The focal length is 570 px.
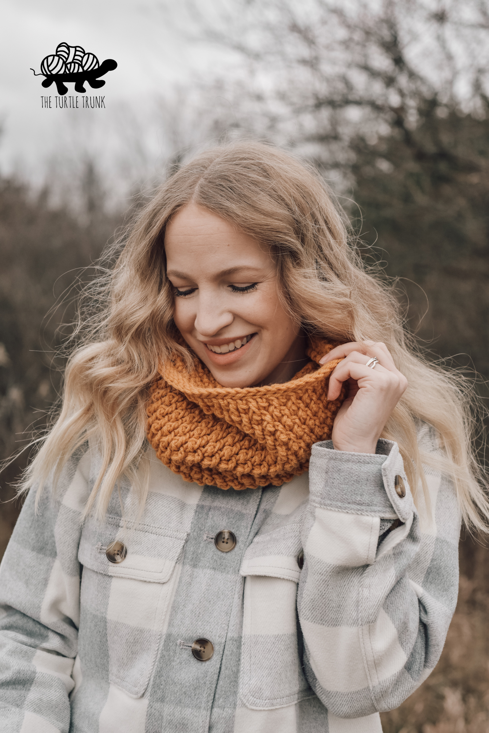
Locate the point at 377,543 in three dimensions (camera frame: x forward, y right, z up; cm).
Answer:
(147, 34, -46)

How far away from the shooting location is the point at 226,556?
5.40 ft

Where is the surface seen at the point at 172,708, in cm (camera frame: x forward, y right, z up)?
(153, -19, -92)

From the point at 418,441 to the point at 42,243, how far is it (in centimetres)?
567

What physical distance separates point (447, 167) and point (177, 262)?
12.4 feet

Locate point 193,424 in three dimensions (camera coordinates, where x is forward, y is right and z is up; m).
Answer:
(1.70, -0.15, -0.17)

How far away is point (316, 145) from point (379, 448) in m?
4.44

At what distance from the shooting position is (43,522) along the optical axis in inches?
69.6

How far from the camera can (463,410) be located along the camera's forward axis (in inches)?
93.2

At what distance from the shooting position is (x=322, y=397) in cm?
168

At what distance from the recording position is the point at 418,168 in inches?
188

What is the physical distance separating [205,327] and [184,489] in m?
0.52

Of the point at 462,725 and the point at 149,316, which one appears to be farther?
the point at 462,725

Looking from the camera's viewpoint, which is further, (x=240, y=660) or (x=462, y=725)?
(x=462, y=725)

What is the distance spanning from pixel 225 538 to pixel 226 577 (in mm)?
107

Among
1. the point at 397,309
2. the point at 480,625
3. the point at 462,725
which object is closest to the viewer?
the point at 397,309

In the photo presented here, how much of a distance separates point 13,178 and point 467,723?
7.60 meters

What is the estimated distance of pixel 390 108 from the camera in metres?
4.86

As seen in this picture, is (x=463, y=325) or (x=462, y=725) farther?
(x=463, y=325)

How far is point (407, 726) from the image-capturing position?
2.87m

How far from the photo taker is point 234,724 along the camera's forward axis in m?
1.49

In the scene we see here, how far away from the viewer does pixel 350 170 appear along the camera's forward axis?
5.38 m

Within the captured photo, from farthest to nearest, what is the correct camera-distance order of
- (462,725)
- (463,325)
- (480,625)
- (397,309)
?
(463,325) > (480,625) > (462,725) > (397,309)
